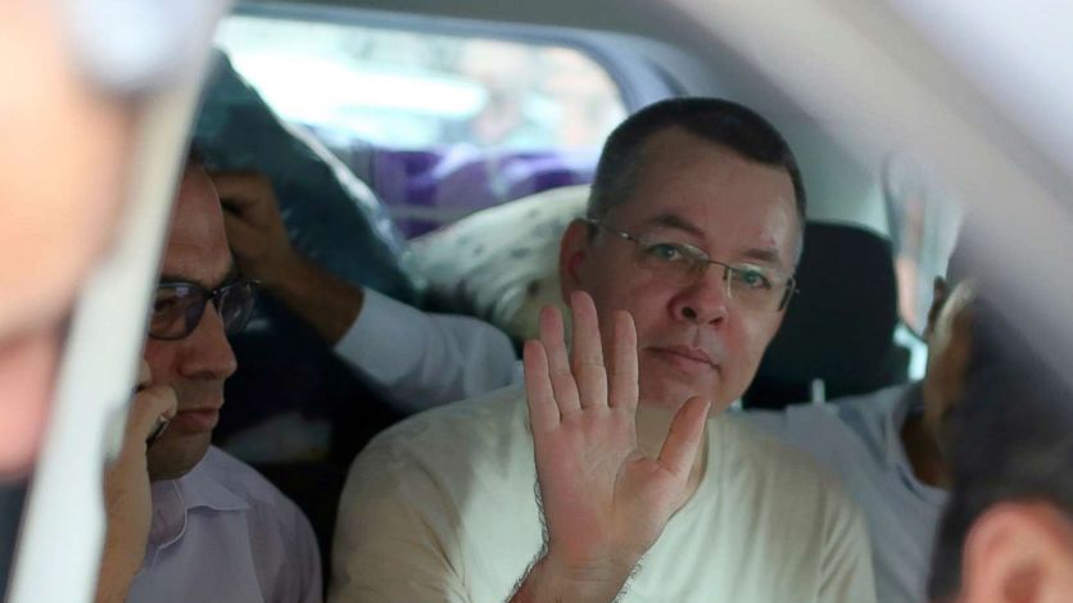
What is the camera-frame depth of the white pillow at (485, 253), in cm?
227.8
